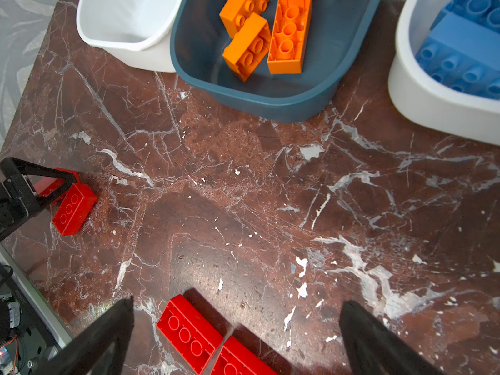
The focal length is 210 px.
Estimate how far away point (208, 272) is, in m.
0.233
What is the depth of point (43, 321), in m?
0.318
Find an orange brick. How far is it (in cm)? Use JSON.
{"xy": [292, 30], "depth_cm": 20.8}
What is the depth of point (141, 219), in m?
0.275
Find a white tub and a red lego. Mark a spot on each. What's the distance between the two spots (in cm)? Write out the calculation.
White tub: pixel (415, 86), depth ≈ 13.4 cm
Red lego: pixel (194, 337), depth ≈ 20.9 cm
Gap across the image ≈ 25.1 cm
Depth gap = 20.9 - 13.4 = 7.5 cm
Distance = sqrt(gap across the image^2 + depth gap^2) = sqrt(25.1^2 + 7.5^2) = 26.2 cm
